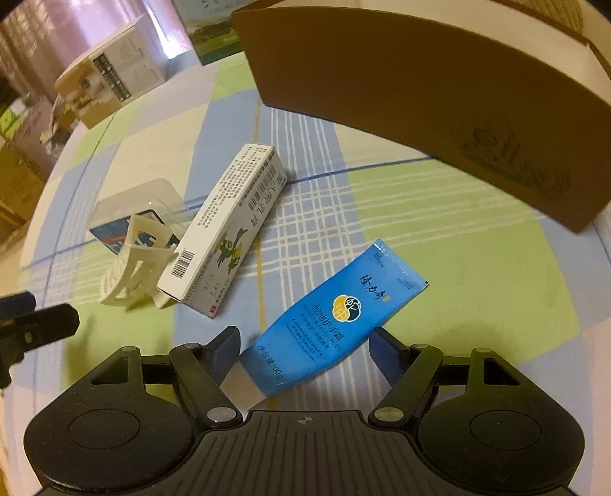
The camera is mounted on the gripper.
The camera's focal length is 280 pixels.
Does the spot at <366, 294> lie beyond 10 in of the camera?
no
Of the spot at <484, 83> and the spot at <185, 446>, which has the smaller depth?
the spot at <185, 446>
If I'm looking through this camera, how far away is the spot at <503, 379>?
2.7 in
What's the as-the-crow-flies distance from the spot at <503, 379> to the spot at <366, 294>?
4.2 in
